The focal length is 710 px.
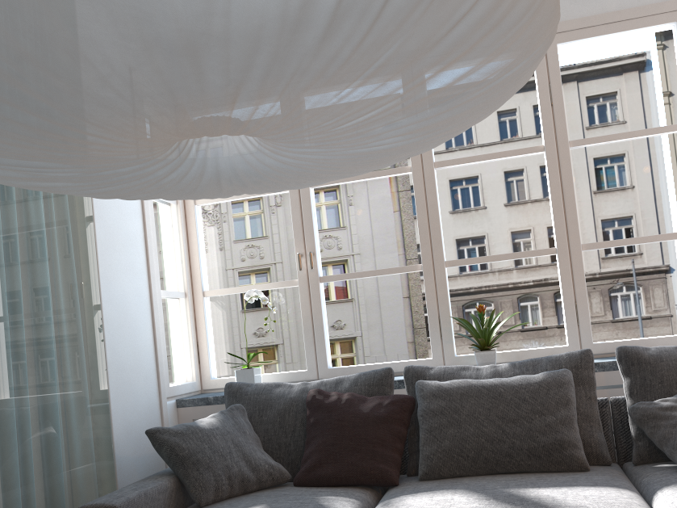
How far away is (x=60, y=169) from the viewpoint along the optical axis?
1.49 meters

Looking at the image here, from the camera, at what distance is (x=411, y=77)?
1263 millimetres

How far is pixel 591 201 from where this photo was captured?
54.8m

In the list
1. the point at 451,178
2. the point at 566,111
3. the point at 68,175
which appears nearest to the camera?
the point at 68,175

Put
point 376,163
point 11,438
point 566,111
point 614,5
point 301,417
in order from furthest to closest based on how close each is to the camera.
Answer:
point 566,111
point 614,5
point 301,417
point 11,438
point 376,163

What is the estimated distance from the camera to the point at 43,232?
2.82 m

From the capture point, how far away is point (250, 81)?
116 cm

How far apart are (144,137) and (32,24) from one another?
36 centimetres

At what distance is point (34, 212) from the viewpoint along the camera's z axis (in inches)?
110

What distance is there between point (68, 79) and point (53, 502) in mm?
2047

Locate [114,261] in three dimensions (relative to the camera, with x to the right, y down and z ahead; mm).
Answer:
(-1035, 35, 3313)

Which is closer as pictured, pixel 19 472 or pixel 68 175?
pixel 68 175

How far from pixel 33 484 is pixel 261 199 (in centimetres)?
6238

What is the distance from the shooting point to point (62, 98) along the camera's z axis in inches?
45.5

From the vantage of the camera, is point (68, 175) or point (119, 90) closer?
point (119, 90)

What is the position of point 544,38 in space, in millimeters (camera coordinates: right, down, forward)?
(392, -409, 1392)

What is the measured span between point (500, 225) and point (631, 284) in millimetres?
11006

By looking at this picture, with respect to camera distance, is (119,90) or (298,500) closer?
(119,90)

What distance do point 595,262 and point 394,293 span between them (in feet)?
52.8

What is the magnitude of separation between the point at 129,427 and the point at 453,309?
57037mm

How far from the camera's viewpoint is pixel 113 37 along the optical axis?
1.03m

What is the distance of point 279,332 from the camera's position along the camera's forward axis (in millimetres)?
63058

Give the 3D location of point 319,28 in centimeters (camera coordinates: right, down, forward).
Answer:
(-3, -33, 107)
